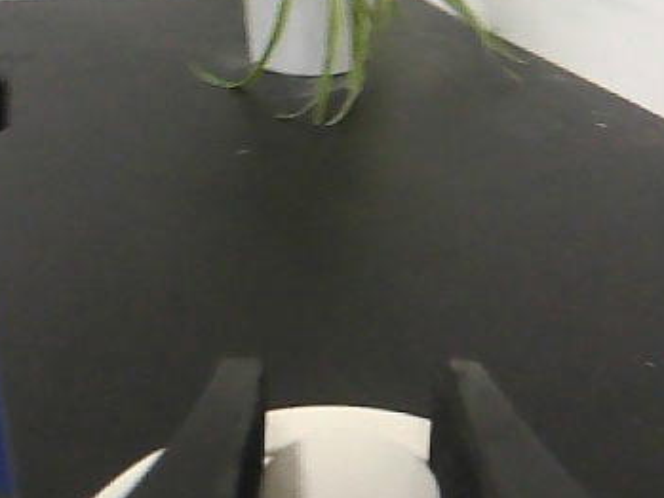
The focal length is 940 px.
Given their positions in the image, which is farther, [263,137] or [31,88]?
[31,88]

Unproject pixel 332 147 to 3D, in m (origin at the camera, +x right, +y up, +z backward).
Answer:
(0.000, 0.102, -0.933)

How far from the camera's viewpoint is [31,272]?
0.70m

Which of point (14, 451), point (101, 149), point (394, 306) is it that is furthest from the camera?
point (101, 149)

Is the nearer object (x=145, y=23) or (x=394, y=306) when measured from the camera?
(x=394, y=306)

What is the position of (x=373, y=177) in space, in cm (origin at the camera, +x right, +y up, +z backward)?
(3.9, 6.7, -86.9)

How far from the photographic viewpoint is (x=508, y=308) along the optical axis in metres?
0.68

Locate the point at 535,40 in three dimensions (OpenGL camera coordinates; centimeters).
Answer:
(27.6, 28.3, -125.5)

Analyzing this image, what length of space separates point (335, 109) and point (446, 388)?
36.35 inches

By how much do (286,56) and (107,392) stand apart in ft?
2.07

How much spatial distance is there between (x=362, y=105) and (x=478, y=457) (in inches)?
37.84

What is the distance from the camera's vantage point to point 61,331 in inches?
24.94

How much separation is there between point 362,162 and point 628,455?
43.4 centimetres

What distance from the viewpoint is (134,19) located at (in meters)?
1.30

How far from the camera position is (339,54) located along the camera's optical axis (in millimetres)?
1119

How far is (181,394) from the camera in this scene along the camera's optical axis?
0.58 m

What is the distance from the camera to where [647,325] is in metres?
0.67

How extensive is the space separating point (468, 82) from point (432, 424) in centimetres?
104.7

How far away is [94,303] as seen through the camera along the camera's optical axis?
0.66 metres

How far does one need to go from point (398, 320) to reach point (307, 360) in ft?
0.27

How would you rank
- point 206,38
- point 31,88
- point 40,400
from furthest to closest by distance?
point 206,38
point 31,88
point 40,400

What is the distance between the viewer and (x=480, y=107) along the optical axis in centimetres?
105.2

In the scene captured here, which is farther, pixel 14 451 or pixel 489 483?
pixel 14 451
